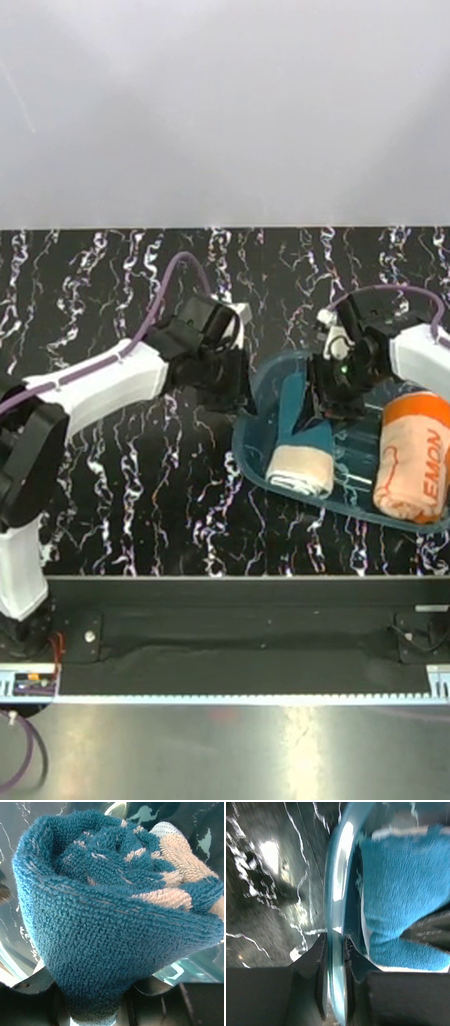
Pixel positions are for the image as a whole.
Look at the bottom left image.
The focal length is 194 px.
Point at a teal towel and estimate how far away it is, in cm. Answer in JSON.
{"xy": [108, 915], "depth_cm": 5.9}
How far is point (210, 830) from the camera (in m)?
0.110
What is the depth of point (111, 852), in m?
0.082
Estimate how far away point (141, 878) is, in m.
0.076
